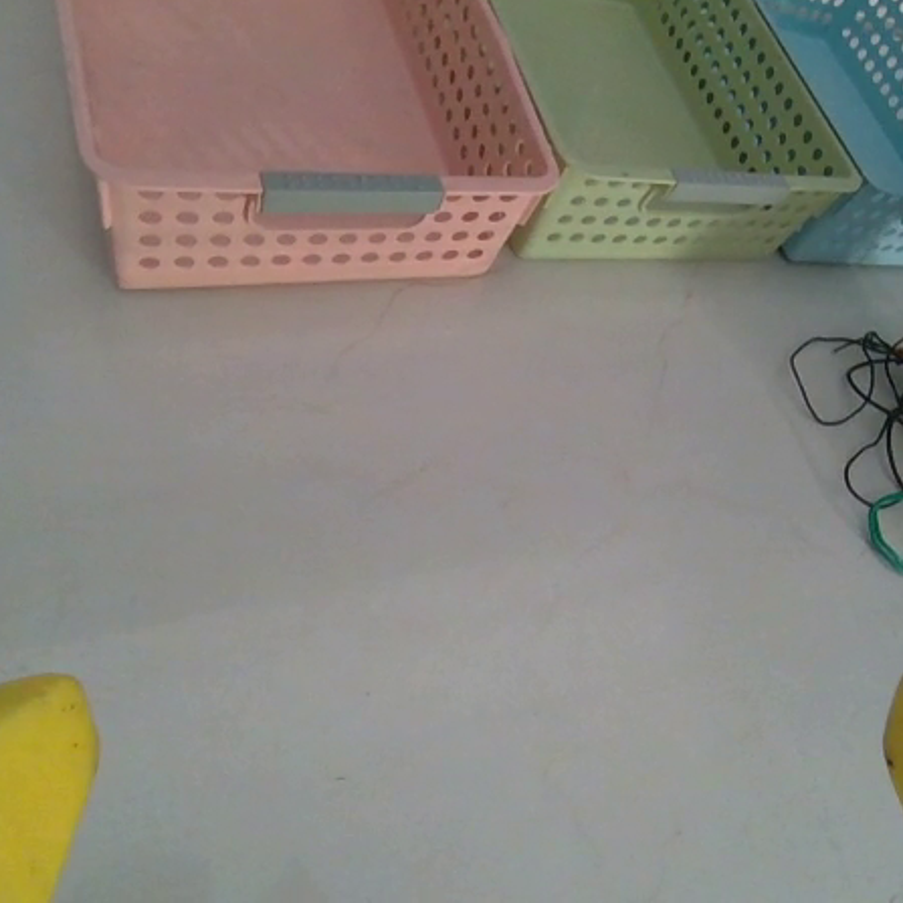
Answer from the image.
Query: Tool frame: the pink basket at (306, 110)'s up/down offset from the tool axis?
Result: up by 34 millimeters
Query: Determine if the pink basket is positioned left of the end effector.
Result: yes
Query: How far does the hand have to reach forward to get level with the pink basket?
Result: 418 millimeters
